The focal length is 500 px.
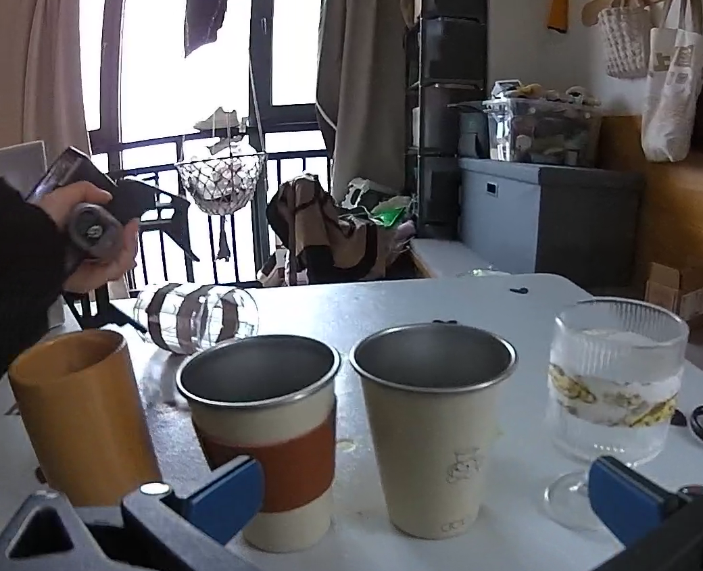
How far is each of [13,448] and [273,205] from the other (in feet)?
4.777

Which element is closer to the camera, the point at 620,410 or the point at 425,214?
the point at 620,410

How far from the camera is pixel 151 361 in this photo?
1.673ft

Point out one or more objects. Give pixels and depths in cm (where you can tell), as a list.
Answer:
- orange cup (80, 411): 21.0 cm
- stemmed glass (614, 395)
- plain metal cup (435, 424): 21.6 cm
- brown sleeve (302, 469): 22.7 cm

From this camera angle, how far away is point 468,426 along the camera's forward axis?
21.7 centimetres

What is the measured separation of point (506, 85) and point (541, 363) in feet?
4.569

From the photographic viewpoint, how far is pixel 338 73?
7.825ft

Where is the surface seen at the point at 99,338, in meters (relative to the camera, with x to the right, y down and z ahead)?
(-0.143, 0.026, 0.256)

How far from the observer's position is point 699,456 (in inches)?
11.20

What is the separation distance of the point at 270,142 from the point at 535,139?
1.549 m

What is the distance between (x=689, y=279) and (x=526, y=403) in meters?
0.854

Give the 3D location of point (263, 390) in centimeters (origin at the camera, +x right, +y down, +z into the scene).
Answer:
(-4.9, 5.7, 27.1)

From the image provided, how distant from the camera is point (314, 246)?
5.566ft

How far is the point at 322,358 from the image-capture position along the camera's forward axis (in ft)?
0.844

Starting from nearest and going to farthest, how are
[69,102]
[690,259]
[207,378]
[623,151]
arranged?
1. [207,378]
2. [690,259]
3. [623,151]
4. [69,102]

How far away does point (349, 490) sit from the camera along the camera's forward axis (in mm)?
297

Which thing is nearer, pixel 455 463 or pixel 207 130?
pixel 455 463

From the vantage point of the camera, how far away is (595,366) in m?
0.209
